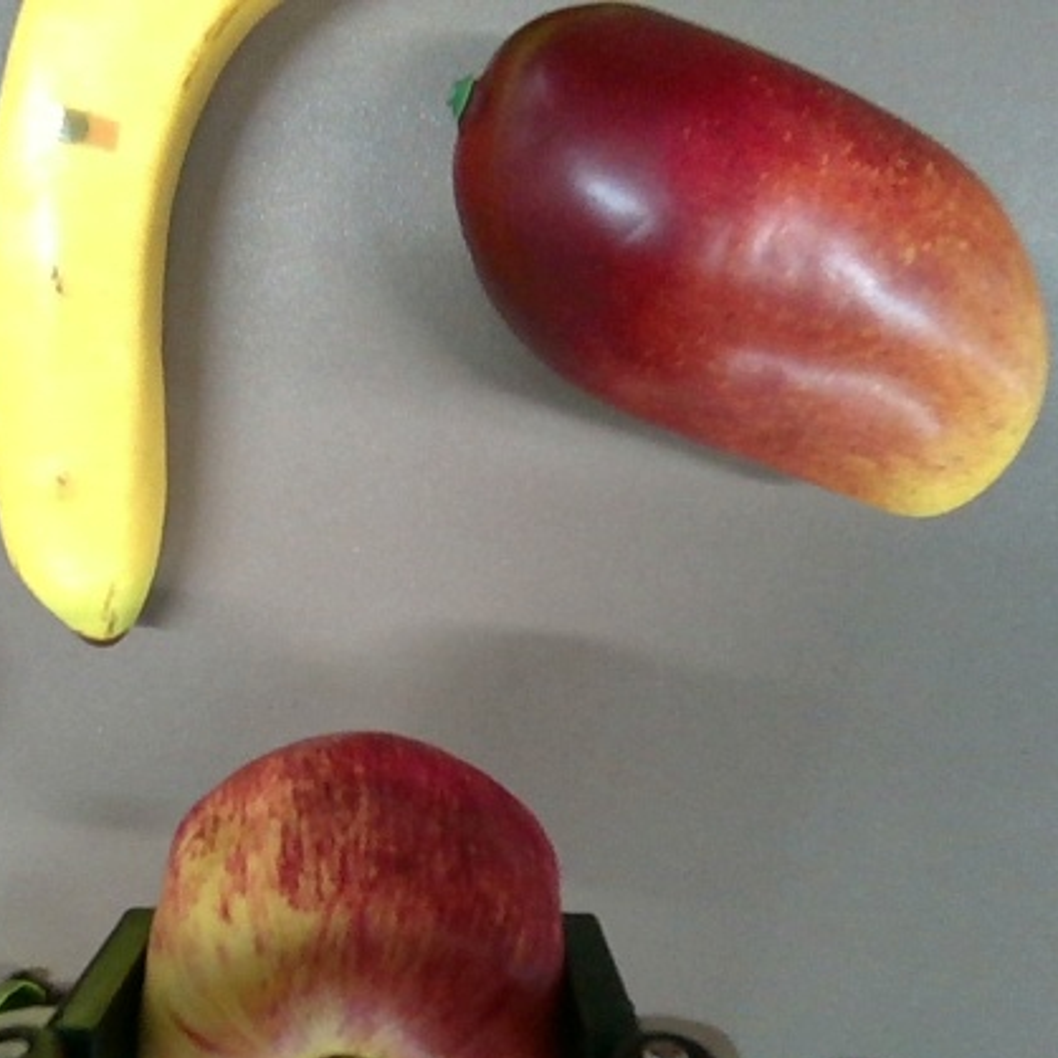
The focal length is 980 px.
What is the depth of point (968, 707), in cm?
24.2
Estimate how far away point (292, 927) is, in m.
0.128
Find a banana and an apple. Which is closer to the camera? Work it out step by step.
Banana: at (105, 77), depth: about 17.0 cm
Apple: at (353, 980), depth: about 12.6 cm
Depths: 12.6 < 17.0
Closer: apple
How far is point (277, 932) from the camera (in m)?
0.128
